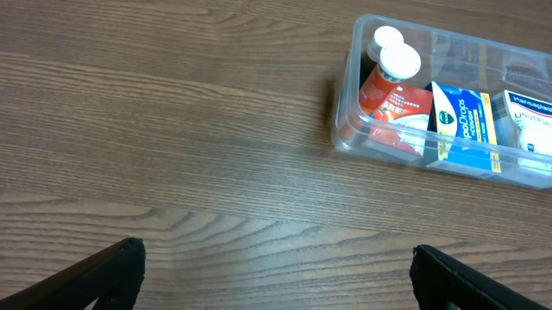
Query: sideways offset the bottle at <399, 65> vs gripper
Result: Right 10.0 cm
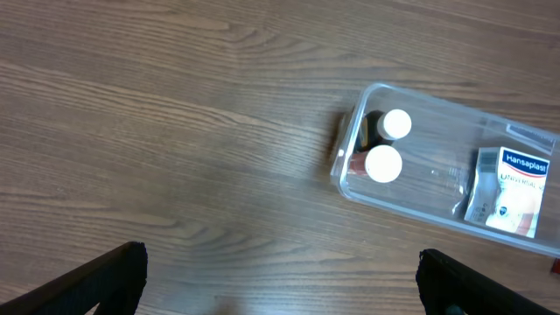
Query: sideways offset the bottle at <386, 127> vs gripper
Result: Right 10.7 cm
